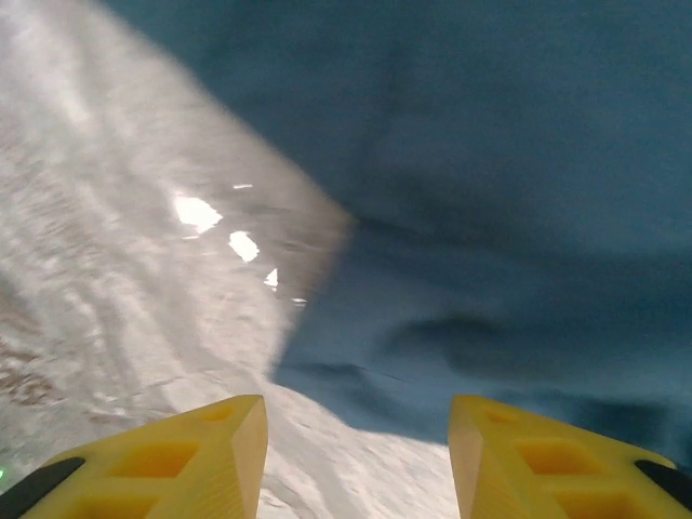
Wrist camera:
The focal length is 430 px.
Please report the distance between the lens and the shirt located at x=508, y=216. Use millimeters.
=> Around 113 millimeters.
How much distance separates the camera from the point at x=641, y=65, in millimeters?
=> It's 98 millimeters away.
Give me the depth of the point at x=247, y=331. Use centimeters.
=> I'd say 13.2 centimeters.
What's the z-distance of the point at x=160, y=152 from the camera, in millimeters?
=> Estimated at 115 millimeters.
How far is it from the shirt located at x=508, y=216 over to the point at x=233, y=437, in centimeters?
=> Roughly 8.5 centimeters in a straight line.
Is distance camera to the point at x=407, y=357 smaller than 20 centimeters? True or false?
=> True
